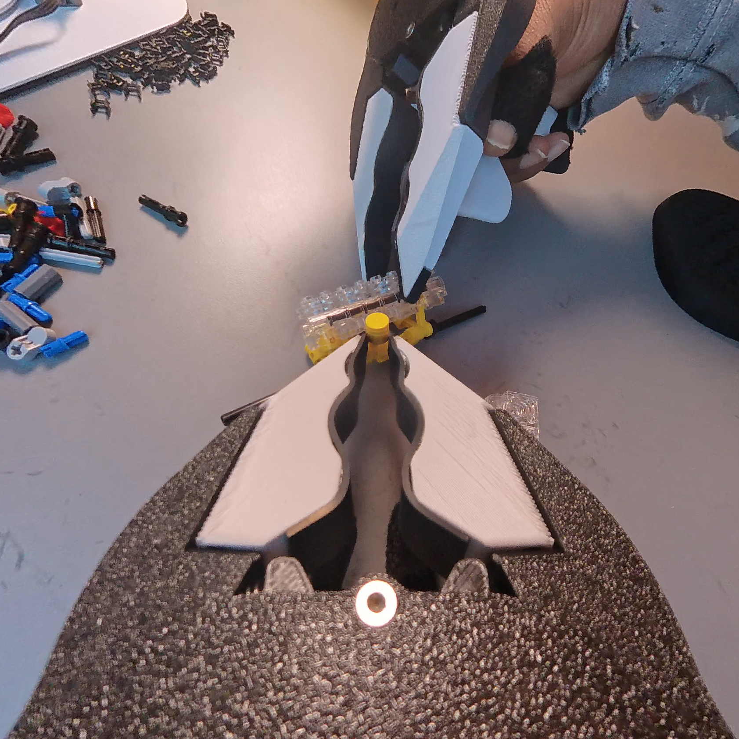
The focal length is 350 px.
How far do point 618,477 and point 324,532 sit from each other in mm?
184

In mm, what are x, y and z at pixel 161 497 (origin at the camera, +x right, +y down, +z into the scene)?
(-42, 26, 73)

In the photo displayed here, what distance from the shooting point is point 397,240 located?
0.15 m

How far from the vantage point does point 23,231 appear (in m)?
0.16

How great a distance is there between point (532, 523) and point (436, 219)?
0.378ft

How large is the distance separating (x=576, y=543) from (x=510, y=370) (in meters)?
0.14

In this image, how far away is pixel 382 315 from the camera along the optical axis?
14.5 cm

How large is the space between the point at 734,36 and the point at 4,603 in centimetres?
38.1

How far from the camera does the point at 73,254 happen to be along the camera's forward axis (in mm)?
167

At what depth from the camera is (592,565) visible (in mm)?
58

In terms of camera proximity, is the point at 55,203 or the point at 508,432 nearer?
the point at 508,432

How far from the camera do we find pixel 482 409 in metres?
0.10

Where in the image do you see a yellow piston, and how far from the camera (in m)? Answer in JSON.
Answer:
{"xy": [377, 326], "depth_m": 0.142}

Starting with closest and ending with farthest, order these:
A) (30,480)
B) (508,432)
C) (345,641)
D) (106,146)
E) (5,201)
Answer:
1. (345,641)
2. (508,432)
3. (30,480)
4. (5,201)
5. (106,146)

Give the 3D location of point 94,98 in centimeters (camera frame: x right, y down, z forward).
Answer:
(-15.1, -14.9, 20.7)

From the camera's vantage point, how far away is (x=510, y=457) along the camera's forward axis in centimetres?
8.0

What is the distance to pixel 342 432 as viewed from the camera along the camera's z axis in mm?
103

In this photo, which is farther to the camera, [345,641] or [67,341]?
[67,341]
